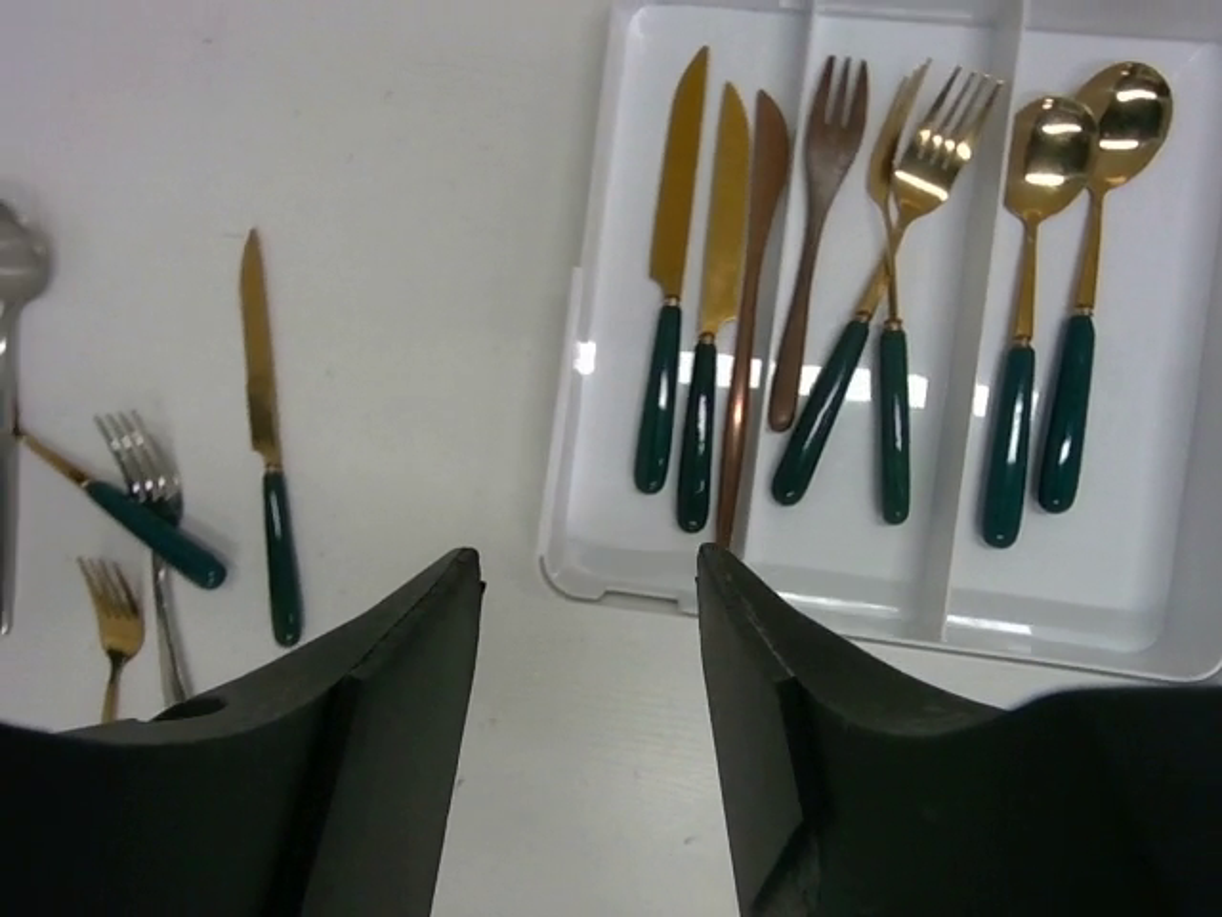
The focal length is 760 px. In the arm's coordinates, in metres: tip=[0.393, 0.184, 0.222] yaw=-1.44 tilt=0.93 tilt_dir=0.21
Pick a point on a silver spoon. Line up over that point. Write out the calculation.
Silver spoon: at (23, 253)
Spot straight below the gripper: (647, 528)
Offset right in the picture ≈ -0.289 m
Offset up in the picture ≈ 0.130 m
Picture right, in the arm's axes = (cos(yaw), sin(yaw)) = (cos(-1.44), sin(-1.44)) = (0.130, -0.991)
Picture up, in the arm's axes = (-sin(yaw), cos(yaw)) = (0.991, 0.130)
Move = offset right × picture right + offset up × picture up = -0.289 × (0.130, -0.991) + 0.130 × (0.991, 0.130) = (0.091, 0.303) m
Target = tip + move = (0.393, 0.184) + (0.091, 0.303) = (0.484, 0.487) m
Length of the move = √(0.091² + 0.303²) = 0.316 m
Lined up to begin with (within 0.02 m)? 0.316 ≥ 0.02, so no
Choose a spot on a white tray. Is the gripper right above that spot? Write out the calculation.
White tray: at (1110, 587)
Spot straight below the gripper: (647, 528)
Offset right in the picture ≈ 0.196 m
Offset up in the picture ≈ -0.027 m
Picture right, in the arm's axes = (cos(yaw), sin(yaw)) = (cos(-1.44), sin(-1.44)) = (0.130, -0.991)
Picture up, in the arm's axes = (-sin(yaw), cos(yaw)) = (0.991, 0.130)
Move = offset right × picture right + offset up × picture up = 0.196 × (0.130, -0.991) + (-0.027) × (0.991, 0.130) = (-0.001, -0.198) m
Target = tip + move = (0.393, 0.184) + (-0.001, -0.198) = (0.392, -0.014) m
Length of the move = √((-0.001)² + (-0.198)²) = 0.198 m
Lined up (within 0.02 m)? 0.198 ≥ 0.02, so no
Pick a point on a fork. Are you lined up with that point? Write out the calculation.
Fork: at (121, 629)
Spot straight below the gripper: (647, 528)
Offset right in the picture ≈ -0.256 m
Offset up in the picture ≈ -0.048 m
Picture right, in the arm's axes = (cos(yaw), sin(yaw)) = (cos(-1.44), sin(-1.44)) = (0.130, -0.991)
Picture up, in the arm's axes = (-sin(yaw), cos(yaw)) = (0.991, 0.130)
Move = offset right × picture right + offset up × picture up = -0.256 × (0.130, -0.991) + (-0.048) × (0.991, 0.130) = (-0.081, 0.247) m
Target = tip + move = (0.393, 0.184) + (-0.081, 0.247) = (0.312, 0.431) m
Length of the move = √((-0.081)² + 0.247²) = 0.260 m
Lined up (within 0.02 m)? 0.260 ≥ 0.02, so no
